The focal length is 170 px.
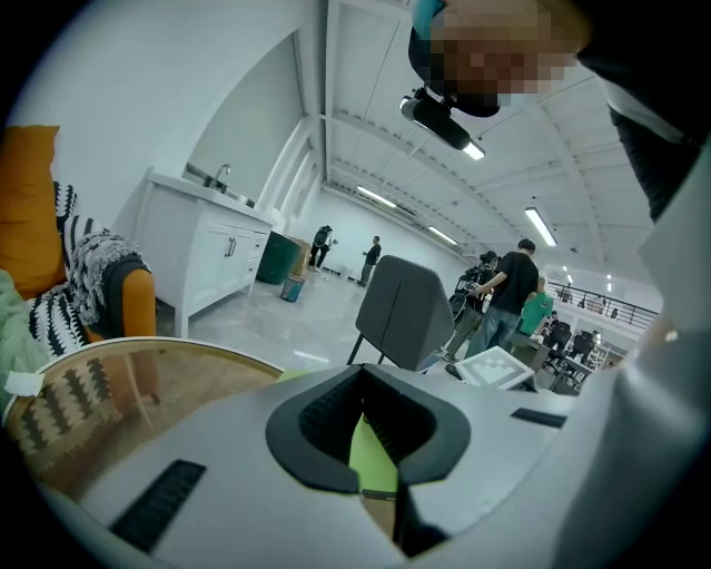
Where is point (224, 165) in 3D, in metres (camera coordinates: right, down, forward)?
(-0.971, -0.874, 0.891)

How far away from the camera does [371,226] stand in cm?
492.7

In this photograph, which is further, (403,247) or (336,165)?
(403,247)

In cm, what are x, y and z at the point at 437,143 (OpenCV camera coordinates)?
(128.6, -223.9, 199.8)

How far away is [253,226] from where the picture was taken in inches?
43.68

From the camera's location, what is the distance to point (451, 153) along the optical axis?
2.07 metres

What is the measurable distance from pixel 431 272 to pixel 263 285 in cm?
206.3

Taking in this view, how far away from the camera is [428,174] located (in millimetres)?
2908

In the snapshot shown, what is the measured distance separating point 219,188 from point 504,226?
16.080 feet

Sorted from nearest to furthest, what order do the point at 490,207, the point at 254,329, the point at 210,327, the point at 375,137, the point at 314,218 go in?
the point at 210,327 < the point at 254,329 < the point at 375,137 < the point at 490,207 < the point at 314,218

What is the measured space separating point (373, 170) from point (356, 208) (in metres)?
1.29

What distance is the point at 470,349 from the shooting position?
5.510 ft

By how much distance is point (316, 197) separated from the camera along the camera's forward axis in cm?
465.7

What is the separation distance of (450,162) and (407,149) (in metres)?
0.77

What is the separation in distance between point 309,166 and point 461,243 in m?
4.93

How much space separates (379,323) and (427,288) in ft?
0.92

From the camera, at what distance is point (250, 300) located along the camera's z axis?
4.979 feet

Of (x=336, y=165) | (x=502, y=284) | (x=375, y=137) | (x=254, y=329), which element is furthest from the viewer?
(x=336, y=165)

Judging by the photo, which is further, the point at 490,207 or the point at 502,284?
the point at 490,207

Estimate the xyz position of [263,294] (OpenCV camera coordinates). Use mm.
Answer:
(-1049, 114, 1768)

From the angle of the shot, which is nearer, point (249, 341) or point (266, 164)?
point (249, 341)

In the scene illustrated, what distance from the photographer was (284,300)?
1.89 metres

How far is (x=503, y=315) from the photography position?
147.1 centimetres
